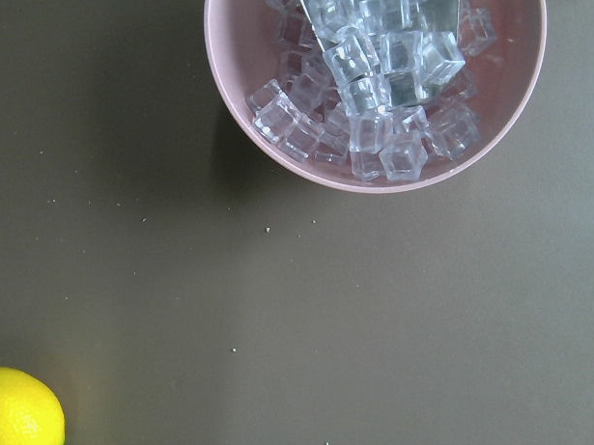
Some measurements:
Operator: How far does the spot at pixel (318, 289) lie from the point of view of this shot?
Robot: It's about 0.358 m away.
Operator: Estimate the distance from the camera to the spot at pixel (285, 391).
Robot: About 0.359 m from the camera.
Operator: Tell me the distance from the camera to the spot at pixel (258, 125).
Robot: Looks like 0.283 m.
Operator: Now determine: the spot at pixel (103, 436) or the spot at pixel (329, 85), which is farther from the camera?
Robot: The spot at pixel (103, 436).
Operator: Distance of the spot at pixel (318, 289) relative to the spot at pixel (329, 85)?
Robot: approx 0.157 m
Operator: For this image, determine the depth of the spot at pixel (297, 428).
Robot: The depth is 0.360 m.
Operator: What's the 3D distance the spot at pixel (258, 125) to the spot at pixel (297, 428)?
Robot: It comes to 0.241 m.
